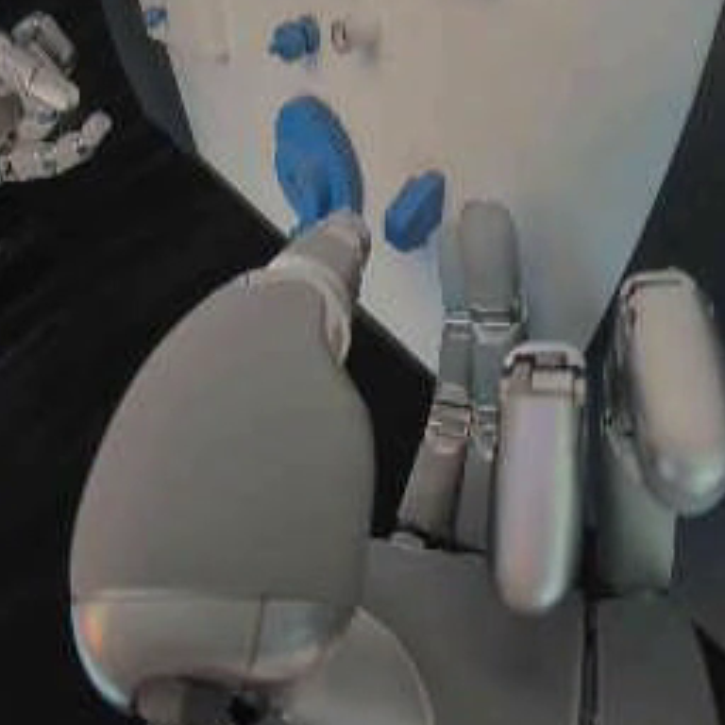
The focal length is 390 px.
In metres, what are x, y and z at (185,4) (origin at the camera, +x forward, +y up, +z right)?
(0.191, 0.183, -0.119)

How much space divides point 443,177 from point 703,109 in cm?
9.4

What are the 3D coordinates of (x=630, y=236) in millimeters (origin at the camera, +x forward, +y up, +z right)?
(94, 29, 79)

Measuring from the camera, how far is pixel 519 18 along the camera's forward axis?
8.1 cm

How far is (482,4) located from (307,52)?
3.49 inches

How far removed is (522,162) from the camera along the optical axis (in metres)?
0.109

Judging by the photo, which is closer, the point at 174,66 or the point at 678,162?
the point at 678,162

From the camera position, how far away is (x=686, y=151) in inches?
2.66

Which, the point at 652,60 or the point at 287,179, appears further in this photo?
the point at 287,179

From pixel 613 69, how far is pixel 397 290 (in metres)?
0.149

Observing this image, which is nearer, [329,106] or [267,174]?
[329,106]

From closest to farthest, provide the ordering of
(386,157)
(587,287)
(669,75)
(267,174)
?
(669,75)
(587,287)
(386,157)
(267,174)

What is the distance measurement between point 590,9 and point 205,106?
0.303m

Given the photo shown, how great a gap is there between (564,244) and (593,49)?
0.177ft

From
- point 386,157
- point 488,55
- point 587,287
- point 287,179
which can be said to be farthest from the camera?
point 287,179

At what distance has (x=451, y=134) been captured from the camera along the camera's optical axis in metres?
0.124

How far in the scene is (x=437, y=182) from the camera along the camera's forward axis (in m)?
0.136

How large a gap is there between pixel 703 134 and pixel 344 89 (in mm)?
137

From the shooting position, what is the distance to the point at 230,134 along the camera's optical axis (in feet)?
0.888

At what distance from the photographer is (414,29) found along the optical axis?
0.353 feet

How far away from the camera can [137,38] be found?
337 millimetres

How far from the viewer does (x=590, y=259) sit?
0.110m

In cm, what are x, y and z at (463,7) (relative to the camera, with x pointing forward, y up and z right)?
(9.1, 8.3, 2.9)
